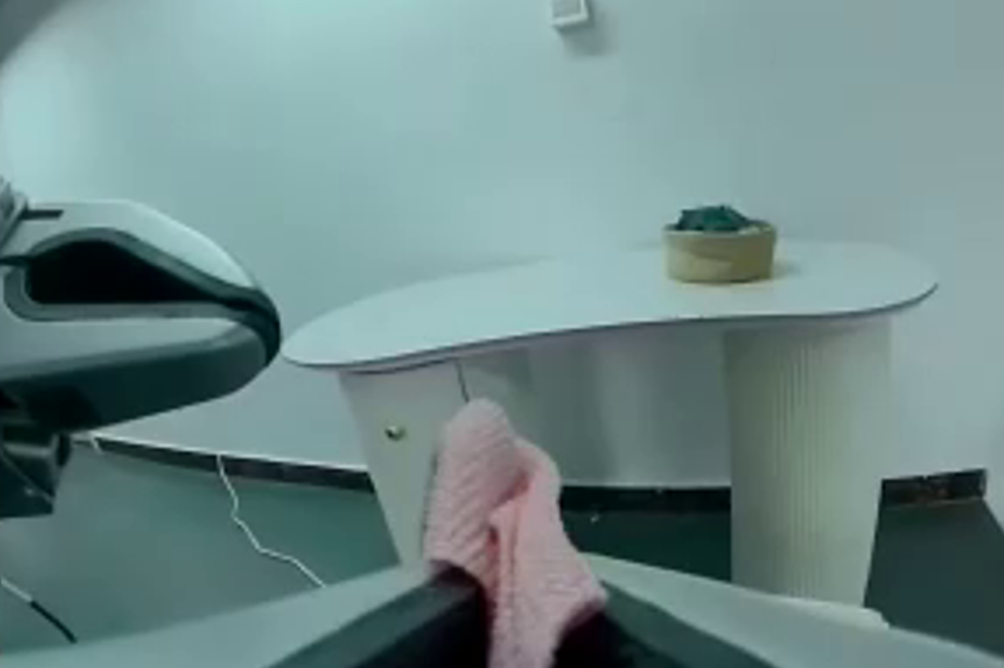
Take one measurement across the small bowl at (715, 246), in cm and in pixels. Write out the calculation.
Physical size ≈ 18.2 cm
Edges: (666, 244), (774, 244)
Size in pixels = 774 − 666 = 108 px
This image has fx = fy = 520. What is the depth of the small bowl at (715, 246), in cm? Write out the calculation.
Distance from the camera = focal length × physical size / size in pixels = 520 × 18.2 / 108 = 87.6 cm
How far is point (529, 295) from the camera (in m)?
1.023
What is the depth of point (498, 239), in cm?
136.4
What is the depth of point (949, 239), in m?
0.992
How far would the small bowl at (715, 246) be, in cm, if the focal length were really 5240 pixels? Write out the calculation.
Distance from the camera = focal length × physical size / size in pixels = 5240 × 18.2 / 108 = 883.0 cm
